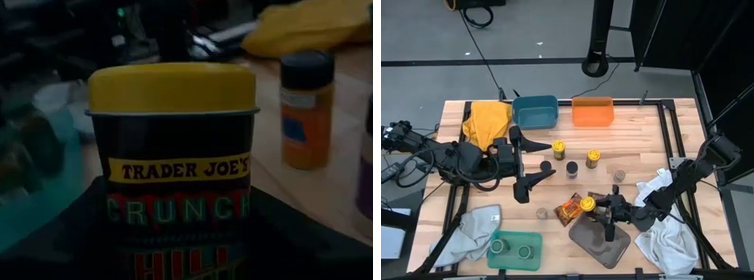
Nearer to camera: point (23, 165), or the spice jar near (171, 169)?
the spice jar near (171, 169)
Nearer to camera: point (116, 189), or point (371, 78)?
point (116, 189)
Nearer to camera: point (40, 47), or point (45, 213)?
point (45, 213)
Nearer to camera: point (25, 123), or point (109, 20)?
point (25, 123)
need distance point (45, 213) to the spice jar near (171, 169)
about 26.2 cm
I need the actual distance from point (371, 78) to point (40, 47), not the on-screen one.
about 51.4 cm
